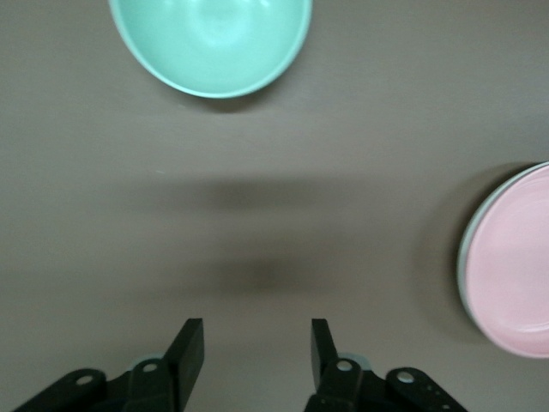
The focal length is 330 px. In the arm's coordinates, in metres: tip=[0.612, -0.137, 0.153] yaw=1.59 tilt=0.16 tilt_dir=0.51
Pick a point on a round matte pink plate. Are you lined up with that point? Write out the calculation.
Round matte pink plate: pixel (503, 252)
Going straight down, the gripper lands at: (253, 236)
Gap right in the image: about 0.251 m
Gap up in the image: about -0.026 m
Image right, in the arm's axes = (cos(yaw), sin(yaw)) = (cos(1.59), sin(1.59)) = (-0.019, 1.000)
Image up, in the arm's axes = (-sin(yaw), cos(yaw)) = (-1.000, -0.019)
Move = gap right * image right + gap up * image up = 0.251 * (-0.019, 1.000) + (-0.026) * (-1.000, -0.019) = (0.021, 0.251) m
Target = tip + move = (0.612, -0.137) + (0.021, 0.251) = (0.633, 0.114) m
Distance to move = sqrt(0.021^2 + 0.251^2) = 0.252 m
Lined up (within 0.02 m)? 0.252 >= 0.02, so no
